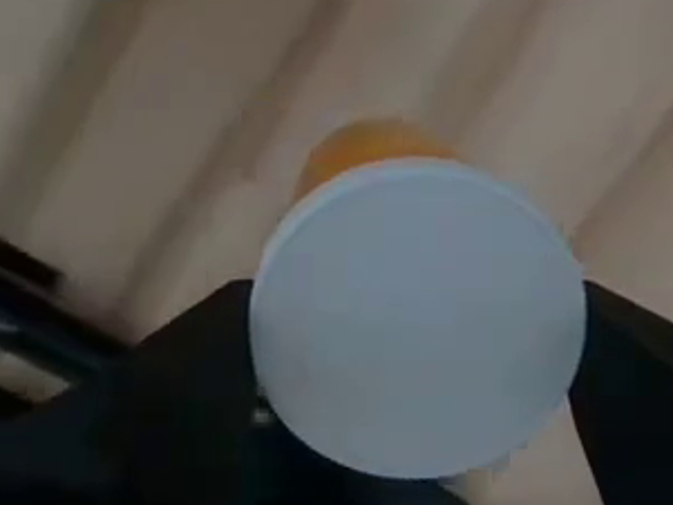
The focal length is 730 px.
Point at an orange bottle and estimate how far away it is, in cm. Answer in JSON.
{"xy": [416, 313], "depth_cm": 9.6}
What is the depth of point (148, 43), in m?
0.303
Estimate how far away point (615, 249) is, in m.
0.325
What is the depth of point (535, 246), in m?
0.094
